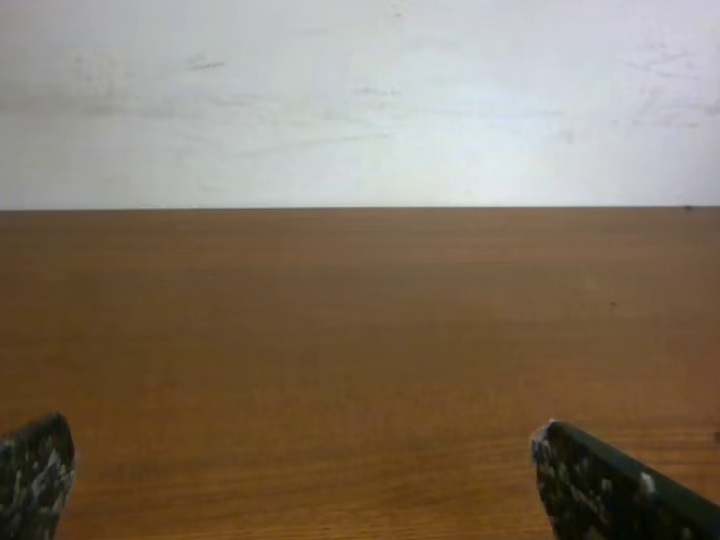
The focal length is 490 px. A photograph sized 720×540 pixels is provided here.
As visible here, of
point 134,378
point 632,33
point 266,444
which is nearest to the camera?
point 266,444

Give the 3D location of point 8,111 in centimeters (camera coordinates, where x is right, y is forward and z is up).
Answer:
(-38.9, 50.2, 17.5)

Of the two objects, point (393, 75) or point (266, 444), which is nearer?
point (266, 444)

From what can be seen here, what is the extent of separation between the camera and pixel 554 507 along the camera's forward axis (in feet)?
0.310

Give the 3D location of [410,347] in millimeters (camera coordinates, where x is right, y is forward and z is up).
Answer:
(39, 397, -62)

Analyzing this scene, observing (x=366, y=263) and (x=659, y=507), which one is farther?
(x=366, y=263)

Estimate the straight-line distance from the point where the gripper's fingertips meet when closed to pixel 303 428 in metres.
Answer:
0.230

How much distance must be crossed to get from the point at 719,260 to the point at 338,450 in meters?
0.524

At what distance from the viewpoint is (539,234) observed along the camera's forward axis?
0.607 m

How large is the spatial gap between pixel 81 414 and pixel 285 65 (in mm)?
412

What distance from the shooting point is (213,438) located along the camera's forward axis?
297 millimetres

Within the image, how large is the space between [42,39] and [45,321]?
1.013 ft

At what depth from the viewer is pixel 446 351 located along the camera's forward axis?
39.6cm

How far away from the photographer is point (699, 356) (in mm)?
422

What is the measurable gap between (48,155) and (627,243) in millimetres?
688

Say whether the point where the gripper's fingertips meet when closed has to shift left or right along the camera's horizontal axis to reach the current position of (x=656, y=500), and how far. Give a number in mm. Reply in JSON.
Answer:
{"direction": "right", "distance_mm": 51}

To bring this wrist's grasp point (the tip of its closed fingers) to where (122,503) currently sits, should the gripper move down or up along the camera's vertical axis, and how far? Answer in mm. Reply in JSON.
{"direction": "down", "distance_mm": 93}

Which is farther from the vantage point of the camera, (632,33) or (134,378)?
(632,33)

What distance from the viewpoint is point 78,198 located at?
0.562 meters

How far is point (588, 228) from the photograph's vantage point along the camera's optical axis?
0.637 m

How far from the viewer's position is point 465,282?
495 millimetres

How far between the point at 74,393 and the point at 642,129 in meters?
0.709

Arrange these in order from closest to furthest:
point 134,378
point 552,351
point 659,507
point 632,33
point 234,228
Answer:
point 659,507
point 134,378
point 552,351
point 234,228
point 632,33

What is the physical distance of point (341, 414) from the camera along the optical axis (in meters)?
0.326

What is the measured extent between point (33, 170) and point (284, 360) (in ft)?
1.346

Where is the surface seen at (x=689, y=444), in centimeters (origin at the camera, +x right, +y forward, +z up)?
(21.4, 33.5, -11.4)

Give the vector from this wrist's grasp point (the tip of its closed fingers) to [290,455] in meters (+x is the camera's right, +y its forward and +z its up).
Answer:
(-0.033, 0.198, -0.079)
